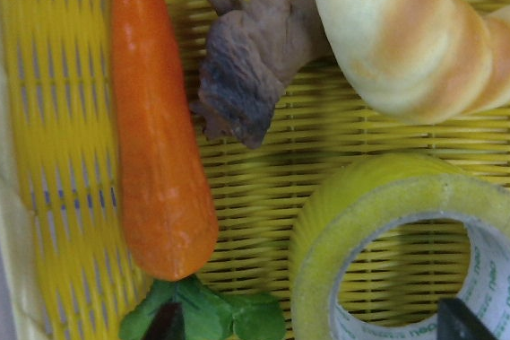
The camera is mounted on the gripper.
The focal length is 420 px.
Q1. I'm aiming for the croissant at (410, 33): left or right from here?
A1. Right, no doubt.

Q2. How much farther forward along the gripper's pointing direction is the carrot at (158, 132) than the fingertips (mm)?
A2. 17 mm ahead.

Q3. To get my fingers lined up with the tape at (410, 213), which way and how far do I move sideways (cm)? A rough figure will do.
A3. That's 4 cm right.

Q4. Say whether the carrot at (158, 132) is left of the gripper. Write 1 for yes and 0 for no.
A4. 1

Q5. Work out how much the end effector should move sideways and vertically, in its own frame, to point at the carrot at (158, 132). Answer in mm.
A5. Go 60 mm left and 67 mm up.

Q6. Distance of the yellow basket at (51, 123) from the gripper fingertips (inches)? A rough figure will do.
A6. It measures 5 in.

